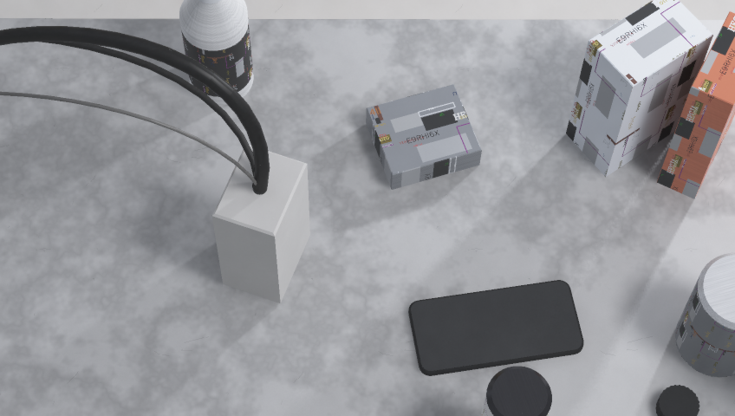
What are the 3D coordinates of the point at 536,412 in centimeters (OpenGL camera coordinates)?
(13.4, -16.3, -122.7)

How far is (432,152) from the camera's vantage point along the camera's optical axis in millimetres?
1461

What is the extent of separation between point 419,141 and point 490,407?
12.89 inches

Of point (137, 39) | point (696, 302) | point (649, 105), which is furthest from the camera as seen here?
point (649, 105)

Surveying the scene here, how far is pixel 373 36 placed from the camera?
1.560 m

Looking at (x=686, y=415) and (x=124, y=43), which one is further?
(x=686, y=415)

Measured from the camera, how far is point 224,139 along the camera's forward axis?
150.0 cm

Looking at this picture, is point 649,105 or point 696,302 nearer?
point 696,302

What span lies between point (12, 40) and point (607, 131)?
21.43 inches

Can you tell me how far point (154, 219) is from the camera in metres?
1.457

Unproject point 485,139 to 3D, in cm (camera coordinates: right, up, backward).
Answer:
(11.5, 6.6, -150.4)

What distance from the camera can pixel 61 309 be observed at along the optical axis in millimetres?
1411

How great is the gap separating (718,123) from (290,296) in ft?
1.363

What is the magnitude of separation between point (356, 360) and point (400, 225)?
0.143 meters

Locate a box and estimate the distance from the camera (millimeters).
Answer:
(703, 117), 1362 millimeters

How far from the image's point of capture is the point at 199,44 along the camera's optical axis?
56.35 inches

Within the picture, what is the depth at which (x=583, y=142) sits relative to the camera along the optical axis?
1.485 m

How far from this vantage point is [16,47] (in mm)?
1548
